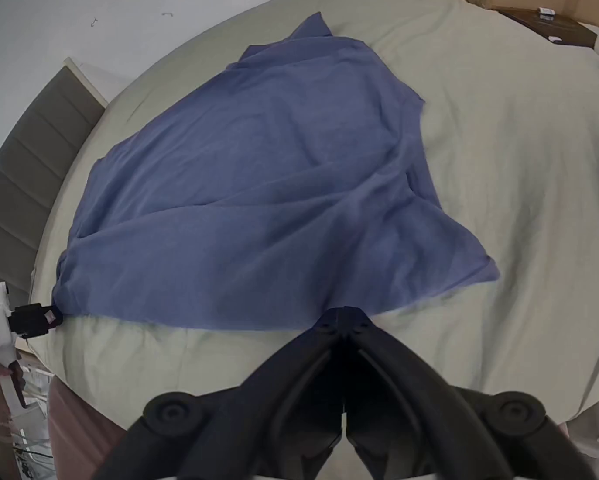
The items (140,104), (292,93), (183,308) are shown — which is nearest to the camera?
(183,308)

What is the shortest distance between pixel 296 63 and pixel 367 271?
1.035 ft

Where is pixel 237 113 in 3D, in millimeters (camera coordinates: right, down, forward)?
(-87, -160, 291)

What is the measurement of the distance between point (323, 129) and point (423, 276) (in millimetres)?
164

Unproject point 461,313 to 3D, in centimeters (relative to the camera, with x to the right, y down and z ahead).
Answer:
(9.7, 4.9, 12.7)

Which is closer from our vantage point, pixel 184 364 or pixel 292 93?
pixel 184 364

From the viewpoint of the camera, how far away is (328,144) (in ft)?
0.699

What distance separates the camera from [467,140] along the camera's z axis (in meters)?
0.163

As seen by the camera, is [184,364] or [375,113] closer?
[184,364]

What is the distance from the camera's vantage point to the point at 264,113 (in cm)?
26.8

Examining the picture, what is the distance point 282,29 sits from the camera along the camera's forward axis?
0.395 meters

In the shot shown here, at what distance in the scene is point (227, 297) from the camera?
18.7 centimetres

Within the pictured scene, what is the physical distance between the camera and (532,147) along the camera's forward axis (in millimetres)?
136

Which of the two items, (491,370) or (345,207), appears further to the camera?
(345,207)

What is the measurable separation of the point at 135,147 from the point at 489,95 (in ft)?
1.856

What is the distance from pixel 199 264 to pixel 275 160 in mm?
118

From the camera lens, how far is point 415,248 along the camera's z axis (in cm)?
15.2

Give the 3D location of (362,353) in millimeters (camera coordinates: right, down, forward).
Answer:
(19, 38, 76)

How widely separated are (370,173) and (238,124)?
0.604ft

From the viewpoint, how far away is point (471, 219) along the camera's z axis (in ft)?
0.469

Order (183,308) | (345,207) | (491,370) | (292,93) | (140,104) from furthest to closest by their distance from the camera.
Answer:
1. (140,104)
2. (292,93)
3. (183,308)
4. (345,207)
5. (491,370)

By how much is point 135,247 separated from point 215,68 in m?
0.387

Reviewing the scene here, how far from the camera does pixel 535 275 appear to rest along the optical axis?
111mm
